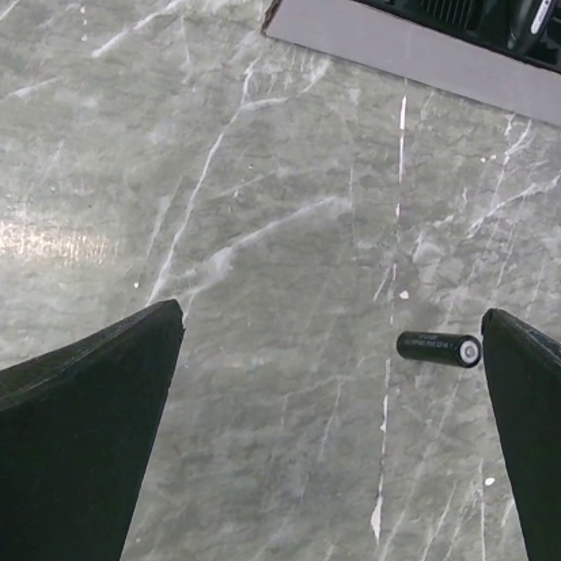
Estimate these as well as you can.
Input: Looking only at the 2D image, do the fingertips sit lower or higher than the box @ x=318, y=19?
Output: In the 2D image, the fingertips appear lower than the box @ x=318, y=19.
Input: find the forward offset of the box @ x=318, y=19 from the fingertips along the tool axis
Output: 223mm along the approach axis.
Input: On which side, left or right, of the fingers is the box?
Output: For the box, it's left.
